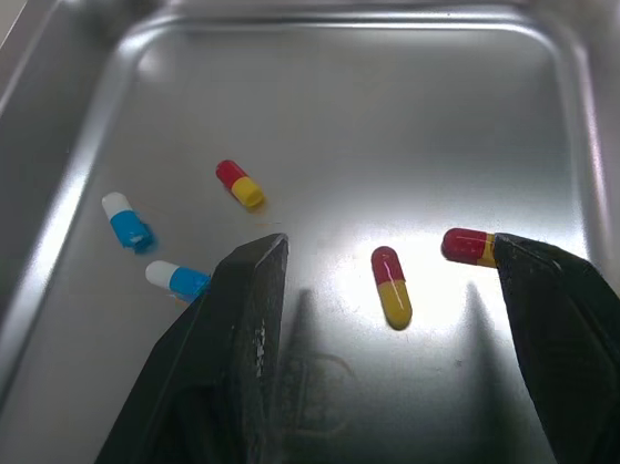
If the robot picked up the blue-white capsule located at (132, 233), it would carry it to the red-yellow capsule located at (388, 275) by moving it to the right in the frame.
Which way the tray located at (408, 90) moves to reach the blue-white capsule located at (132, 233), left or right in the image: left.
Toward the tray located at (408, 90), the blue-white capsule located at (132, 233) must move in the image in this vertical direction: up.
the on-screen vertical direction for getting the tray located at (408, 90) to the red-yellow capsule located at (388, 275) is down
